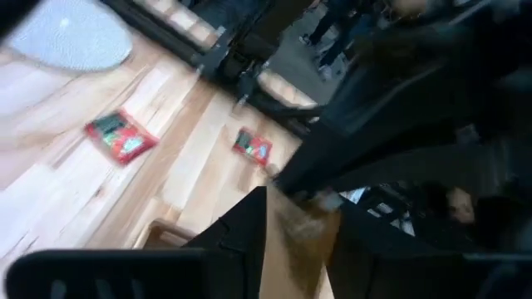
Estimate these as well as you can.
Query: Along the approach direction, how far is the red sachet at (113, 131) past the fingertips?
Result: Approx. 26.9 cm.
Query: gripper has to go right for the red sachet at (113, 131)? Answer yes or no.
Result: no
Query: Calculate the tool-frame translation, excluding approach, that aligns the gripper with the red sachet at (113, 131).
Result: Left: 23.0 cm and down: 4.7 cm.
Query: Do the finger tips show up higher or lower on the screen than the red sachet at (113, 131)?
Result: Lower.
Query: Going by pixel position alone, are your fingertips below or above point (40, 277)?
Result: Above.
